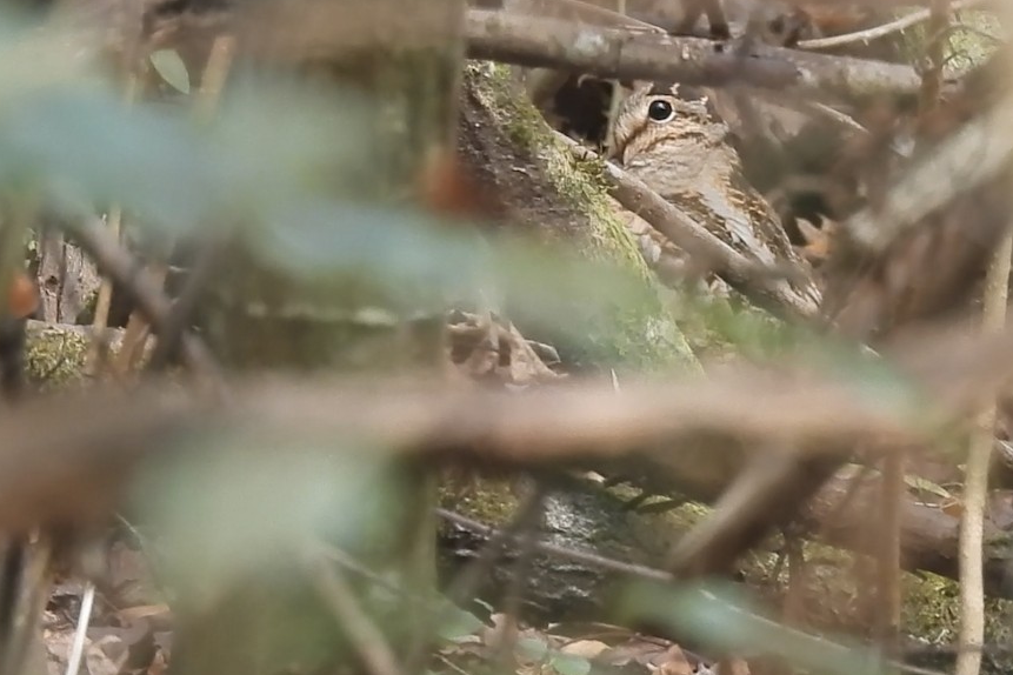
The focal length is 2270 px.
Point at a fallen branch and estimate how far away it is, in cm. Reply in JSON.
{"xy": [675, 55], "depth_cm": 138.3}
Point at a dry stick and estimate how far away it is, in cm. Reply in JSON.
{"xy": [768, 623], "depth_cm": 96.2}
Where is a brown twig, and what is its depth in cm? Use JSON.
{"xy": [979, 507], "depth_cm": 135.2}
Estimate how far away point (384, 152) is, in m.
0.89
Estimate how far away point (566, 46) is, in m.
1.51
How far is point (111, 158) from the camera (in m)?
0.75
